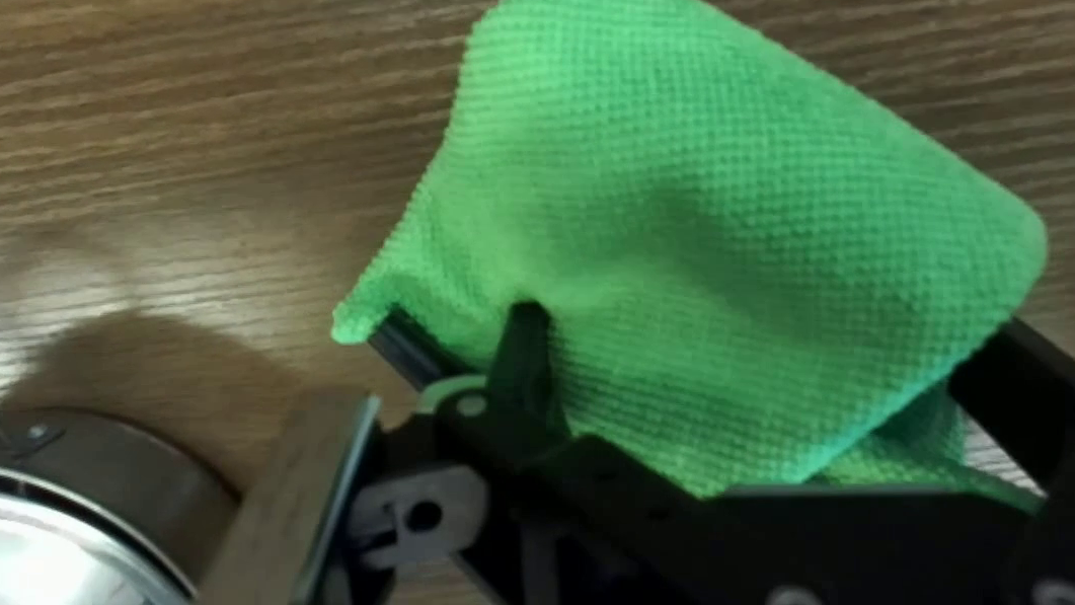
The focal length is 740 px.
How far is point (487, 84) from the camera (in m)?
0.136
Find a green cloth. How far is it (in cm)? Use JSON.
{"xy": [769, 256], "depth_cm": 12.1}
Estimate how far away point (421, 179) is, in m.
0.159
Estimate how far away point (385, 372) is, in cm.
17.4
